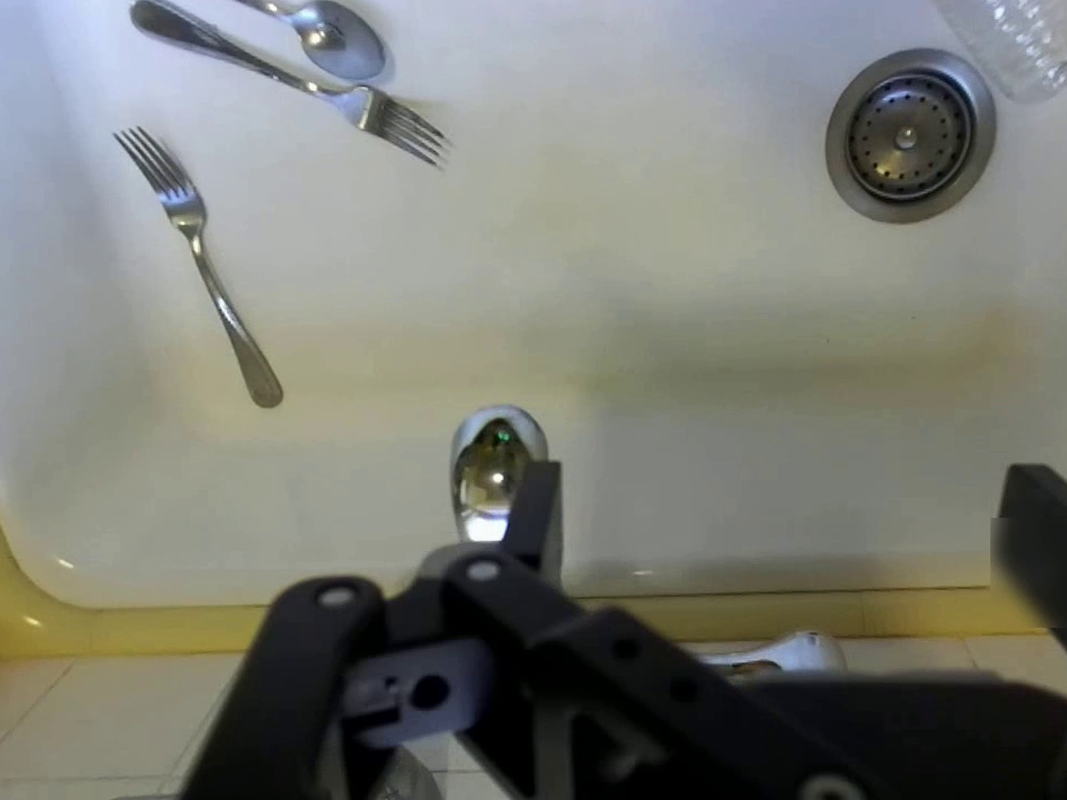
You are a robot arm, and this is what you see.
Operator: How wide is the drain seen at (910, 135) where the fingers would close on it in cm? Use a full sentence.
Robot: For the drain seen at (910, 135), the width is 11.3 cm.
Operator: Tell me which of the spoon seen at (342, 46) and the handle seen at (263, 387) is more distant from the lens. Use a full sentence.
Robot: Of the pair the spoon seen at (342, 46) and the handle seen at (263, 387), the one farther out is the handle.
